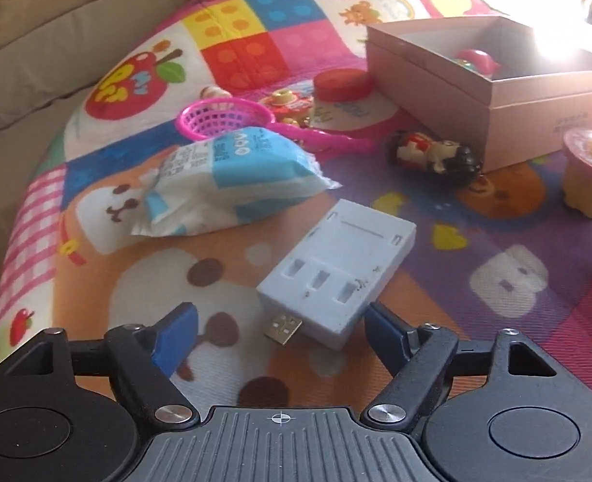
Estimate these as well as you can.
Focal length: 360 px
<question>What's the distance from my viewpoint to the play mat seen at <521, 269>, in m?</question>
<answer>0.171 m.</answer>
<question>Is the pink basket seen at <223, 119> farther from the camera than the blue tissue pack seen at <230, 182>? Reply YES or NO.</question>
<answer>YES.</answer>
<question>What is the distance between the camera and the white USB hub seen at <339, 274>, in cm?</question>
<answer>15.5 cm.</answer>
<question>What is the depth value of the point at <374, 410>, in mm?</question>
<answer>66 mm.</answer>
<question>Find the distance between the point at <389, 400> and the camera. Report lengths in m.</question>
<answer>0.069 m.</answer>
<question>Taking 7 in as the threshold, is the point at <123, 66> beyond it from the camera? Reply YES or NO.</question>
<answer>YES.</answer>
